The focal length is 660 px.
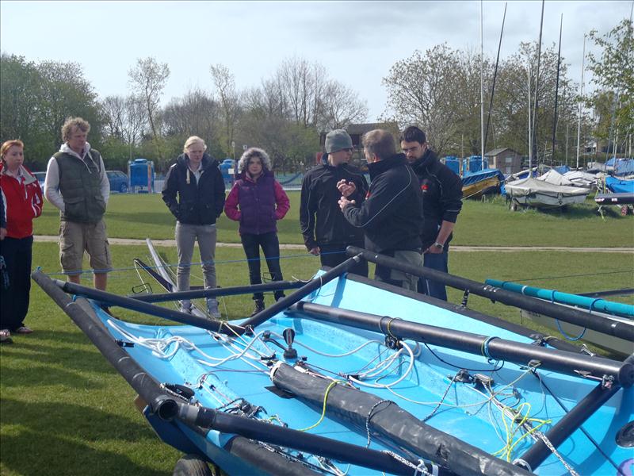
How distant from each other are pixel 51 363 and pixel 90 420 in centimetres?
139

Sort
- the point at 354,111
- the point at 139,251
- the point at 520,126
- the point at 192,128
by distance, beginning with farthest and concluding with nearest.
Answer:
the point at 192,128 → the point at 354,111 → the point at 520,126 → the point at 139,251

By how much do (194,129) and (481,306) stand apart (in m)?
58.0

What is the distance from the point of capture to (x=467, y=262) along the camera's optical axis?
11617 millimetres

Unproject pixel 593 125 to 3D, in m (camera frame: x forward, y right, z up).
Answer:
(17.94, 7.55, 3.06)

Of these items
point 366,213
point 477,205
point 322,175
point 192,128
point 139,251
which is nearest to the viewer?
point 366,213

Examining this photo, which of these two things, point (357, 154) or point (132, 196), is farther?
point (132, 196)

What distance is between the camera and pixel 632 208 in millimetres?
10672

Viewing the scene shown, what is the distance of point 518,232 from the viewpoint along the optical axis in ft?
56.9

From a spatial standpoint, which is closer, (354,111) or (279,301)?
(279,301)

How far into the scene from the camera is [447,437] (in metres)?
2.59

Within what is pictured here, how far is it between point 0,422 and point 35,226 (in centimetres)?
1439

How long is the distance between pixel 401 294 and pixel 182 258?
11.4 ft

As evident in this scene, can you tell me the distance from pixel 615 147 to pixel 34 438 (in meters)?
11.6

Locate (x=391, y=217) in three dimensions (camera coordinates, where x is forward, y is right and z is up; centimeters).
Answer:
(489, 55, 15)

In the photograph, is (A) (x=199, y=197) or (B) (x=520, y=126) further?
(B) (x=520, y=126)

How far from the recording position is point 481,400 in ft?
11.0

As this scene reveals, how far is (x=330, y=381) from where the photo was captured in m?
3.49

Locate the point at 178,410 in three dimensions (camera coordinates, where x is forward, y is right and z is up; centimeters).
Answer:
(238, -50, -62)

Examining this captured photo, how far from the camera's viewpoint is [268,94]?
60.3 m

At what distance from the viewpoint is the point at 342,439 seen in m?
3.07

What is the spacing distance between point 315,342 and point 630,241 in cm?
1186

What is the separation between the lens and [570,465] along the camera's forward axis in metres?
2.67
